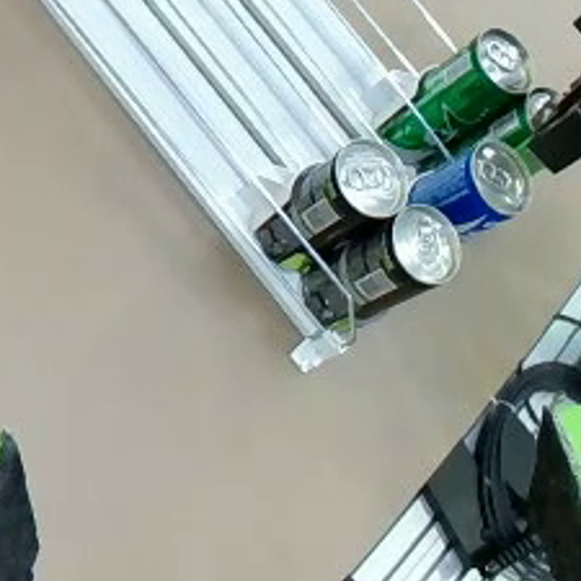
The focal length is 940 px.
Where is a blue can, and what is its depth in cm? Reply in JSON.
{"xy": [479, 189], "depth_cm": 57.4}
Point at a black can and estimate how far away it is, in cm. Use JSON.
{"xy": [347, 194], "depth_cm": 54.6}
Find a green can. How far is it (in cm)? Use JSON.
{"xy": [484, 81], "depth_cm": 61.9}
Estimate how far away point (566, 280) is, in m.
0.773
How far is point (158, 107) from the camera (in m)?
0.654
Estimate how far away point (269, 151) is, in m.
0.681
